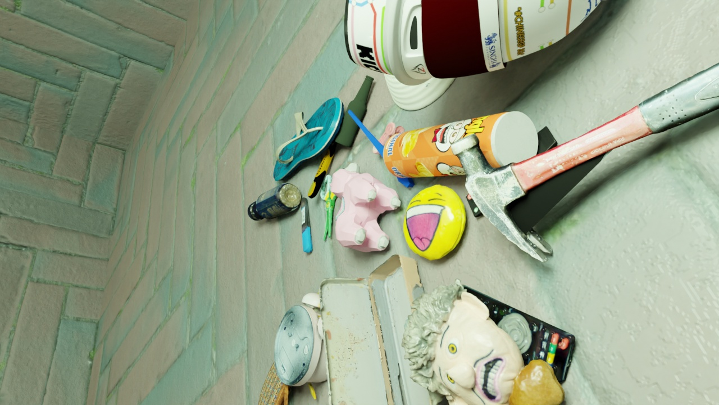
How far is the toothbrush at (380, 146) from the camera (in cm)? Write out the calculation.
Edges: (347, 113), (412, 187)
True size across the line of sight: about 14.8 cm
Size in the image = sqrt((412 - 347)^2 + (187 - 113)^2) = 98 px
Focal length: about 520 px
Depth = focal length * true size / size in the image = 520 * 14.8 / 98 = 78.5 cm
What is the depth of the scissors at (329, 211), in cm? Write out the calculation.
Edges: (326, 175), (330, 237)
True size across the line of sight: about 10.9 cm
Size in the image = sqrt((330 - 326)^2 + (237 - 175)^2) = 62 px
Depth = focal length * true size / size in the image = 520 * 10.9 / 62 = 91.4 cm
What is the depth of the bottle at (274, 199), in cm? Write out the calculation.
Edges: (250, 217), (299, 189)
True size across the line of sight: about 11.4 cm
Size in the image = sqrt((299 - 250)^2 + (217 - 189)^2) = 56 px
Depth = focal length * true size / size in the image = 520 * 11.4 / 56 = 105.9 cm
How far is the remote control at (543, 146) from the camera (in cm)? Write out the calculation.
Edges: (471, 208), (552, 135)
True size across the line of sight: about 12.2 cm
Size in the image = sqrt((552 - 471)^2 + (208 - 135)^2) = 109 px
Depth = focal length * true size / size in the image = 520 * 12.2 / 109 = 58.2 cm
